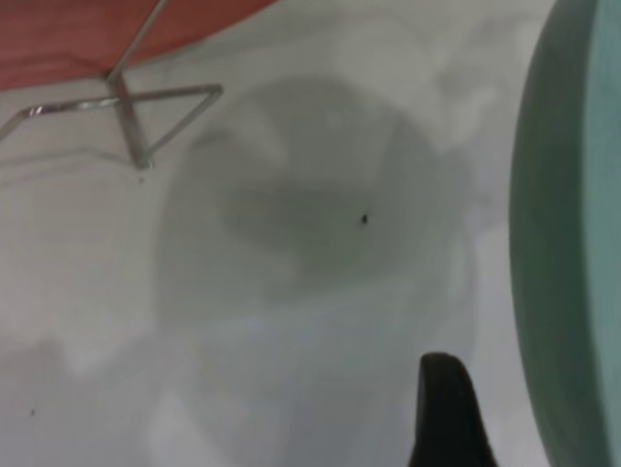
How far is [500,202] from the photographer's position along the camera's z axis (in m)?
0.423

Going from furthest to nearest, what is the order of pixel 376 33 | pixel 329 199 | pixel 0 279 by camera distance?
pixel 376 33 > pixel 329 199 > pixel 0 279

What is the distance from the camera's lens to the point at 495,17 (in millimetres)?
447

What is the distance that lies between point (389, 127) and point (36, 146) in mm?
188

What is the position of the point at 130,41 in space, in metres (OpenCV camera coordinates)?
(-0.071, -0.076, 0.272)

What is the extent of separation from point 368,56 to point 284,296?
146mm

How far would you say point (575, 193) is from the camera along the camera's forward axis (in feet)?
0.615

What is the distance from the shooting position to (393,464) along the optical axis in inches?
3.54

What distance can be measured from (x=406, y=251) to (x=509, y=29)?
0.601 feet

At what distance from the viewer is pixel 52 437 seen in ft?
0.856

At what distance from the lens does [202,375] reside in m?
0.298

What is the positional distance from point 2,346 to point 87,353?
0.031 meters

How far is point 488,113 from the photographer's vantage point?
42.9 centimetres

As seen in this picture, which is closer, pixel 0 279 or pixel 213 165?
pixel 0 279

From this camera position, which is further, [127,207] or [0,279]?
[127,207]

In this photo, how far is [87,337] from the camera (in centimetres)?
27.3

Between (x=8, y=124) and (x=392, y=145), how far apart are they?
19.7 centimetres

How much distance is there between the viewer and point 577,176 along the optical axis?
18.8 centimetres

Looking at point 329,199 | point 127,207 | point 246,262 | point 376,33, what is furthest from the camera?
point 376,33

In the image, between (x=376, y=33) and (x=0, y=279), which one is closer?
(x=0, y=279)

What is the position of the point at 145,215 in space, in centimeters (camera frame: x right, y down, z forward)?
(-7.1, -0.8, 29.4)

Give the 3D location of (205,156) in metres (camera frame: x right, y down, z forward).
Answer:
(-0.048, -0.036, 0.314)

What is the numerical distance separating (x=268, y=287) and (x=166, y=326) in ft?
0.177
